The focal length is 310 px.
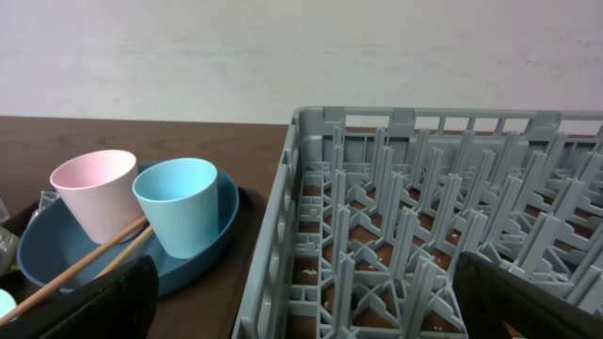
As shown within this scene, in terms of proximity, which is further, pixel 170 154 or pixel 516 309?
pixel 170 154

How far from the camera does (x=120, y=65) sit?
59.6cm

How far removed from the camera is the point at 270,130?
1.957 ft

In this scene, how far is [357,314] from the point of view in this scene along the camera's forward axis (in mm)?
253

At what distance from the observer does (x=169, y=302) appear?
27.4 centimetres

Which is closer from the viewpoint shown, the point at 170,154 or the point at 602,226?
the point at 602,226

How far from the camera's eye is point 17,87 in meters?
0.64

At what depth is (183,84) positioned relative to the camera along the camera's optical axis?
0.60 m

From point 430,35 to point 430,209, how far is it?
1.071ft

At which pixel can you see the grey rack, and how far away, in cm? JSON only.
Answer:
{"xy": [425, 217], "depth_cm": 35.2}

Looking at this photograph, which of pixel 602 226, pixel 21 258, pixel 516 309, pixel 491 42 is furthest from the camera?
pixel 491 42

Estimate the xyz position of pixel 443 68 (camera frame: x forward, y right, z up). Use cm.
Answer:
(53.8, 25.6, 17.7)

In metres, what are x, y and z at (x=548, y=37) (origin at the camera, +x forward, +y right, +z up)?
(0.498, 0.411, 0.216)

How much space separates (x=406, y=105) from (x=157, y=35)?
0.48m

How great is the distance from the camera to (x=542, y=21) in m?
0.49

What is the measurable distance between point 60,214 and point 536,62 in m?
0.73

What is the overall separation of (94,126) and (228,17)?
1.181ft

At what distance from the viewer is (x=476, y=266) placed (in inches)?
3.26
